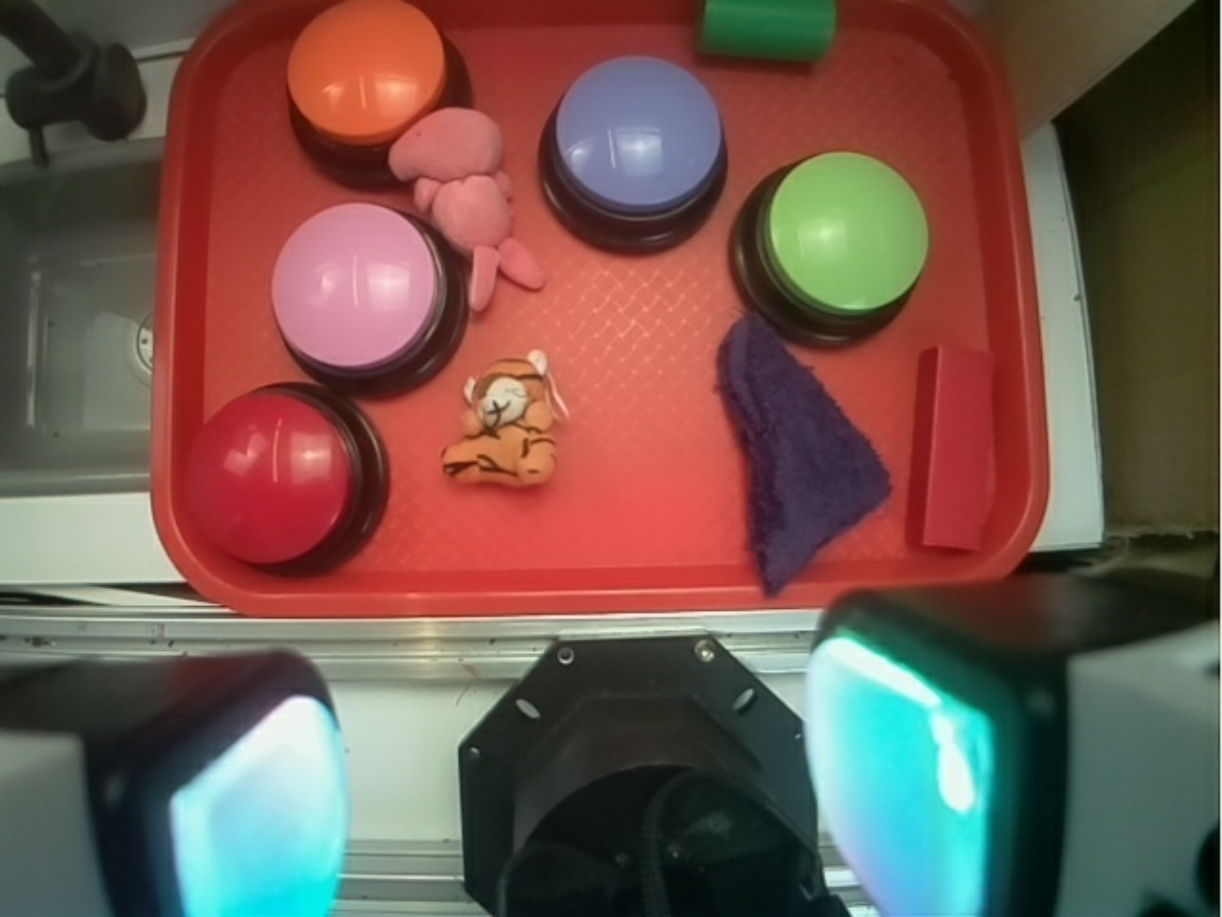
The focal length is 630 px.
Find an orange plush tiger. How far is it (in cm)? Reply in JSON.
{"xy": [506, 447], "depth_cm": 25.9}
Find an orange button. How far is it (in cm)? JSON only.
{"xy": [367, 65], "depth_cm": 25.6}
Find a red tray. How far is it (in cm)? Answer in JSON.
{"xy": [638, 526], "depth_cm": 28.8}
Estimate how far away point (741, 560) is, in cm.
28.7
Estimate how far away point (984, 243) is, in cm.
29.8
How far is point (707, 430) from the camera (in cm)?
29.1
